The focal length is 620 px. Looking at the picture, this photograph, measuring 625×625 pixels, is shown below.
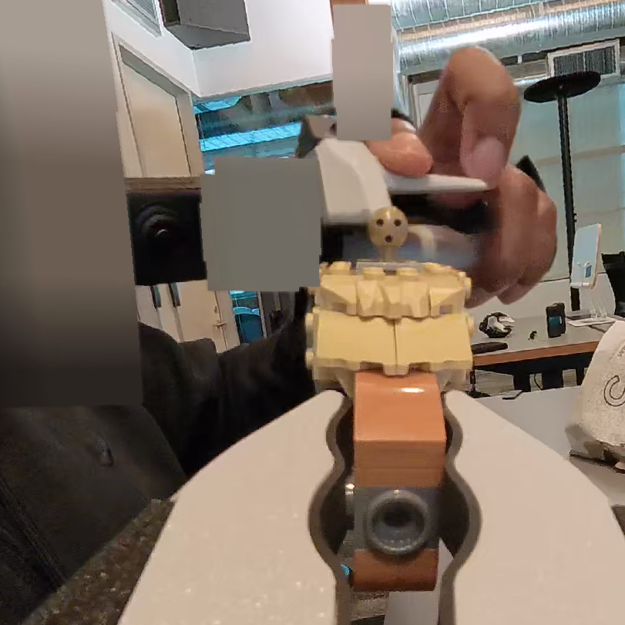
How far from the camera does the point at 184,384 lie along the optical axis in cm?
40.7

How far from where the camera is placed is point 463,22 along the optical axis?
5321mm

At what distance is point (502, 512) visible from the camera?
0.086m

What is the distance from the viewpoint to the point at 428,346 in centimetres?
12.6

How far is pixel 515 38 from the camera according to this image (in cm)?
529.3

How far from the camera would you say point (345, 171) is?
0.651 ft
